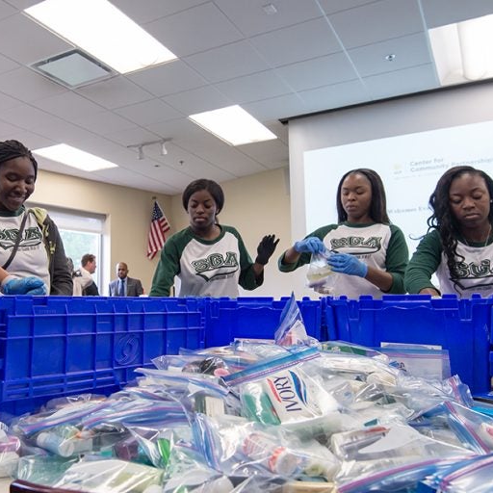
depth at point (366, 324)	2.03 metres
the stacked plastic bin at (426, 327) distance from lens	1.94 metres
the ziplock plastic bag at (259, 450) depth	1.24 metres
